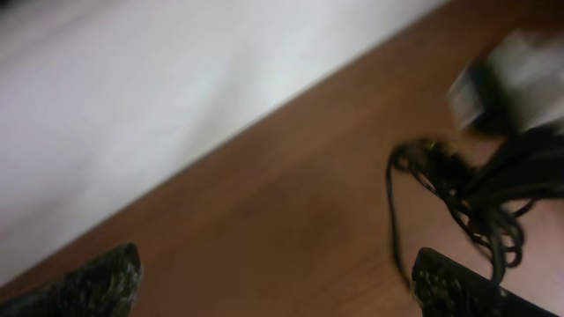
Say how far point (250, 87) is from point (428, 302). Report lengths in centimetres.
53.8 cm

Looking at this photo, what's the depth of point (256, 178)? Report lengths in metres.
0.613 m

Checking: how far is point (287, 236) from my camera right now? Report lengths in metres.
0.545 m

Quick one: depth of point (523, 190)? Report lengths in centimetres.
20.2 cm

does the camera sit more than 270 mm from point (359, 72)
yep

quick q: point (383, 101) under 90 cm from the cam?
yep

